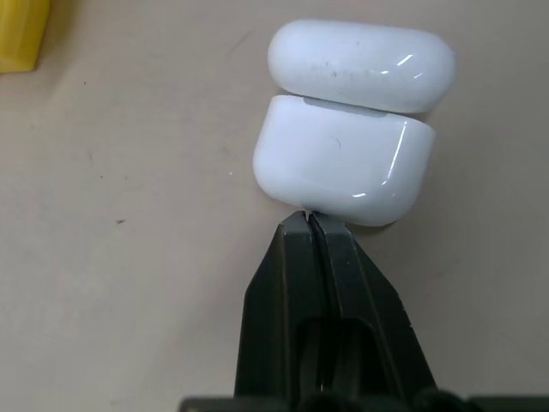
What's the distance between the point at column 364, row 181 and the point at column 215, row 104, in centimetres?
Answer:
6.1
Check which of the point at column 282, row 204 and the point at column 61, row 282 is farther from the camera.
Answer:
point at column 61, row 282
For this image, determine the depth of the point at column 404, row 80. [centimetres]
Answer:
7.9
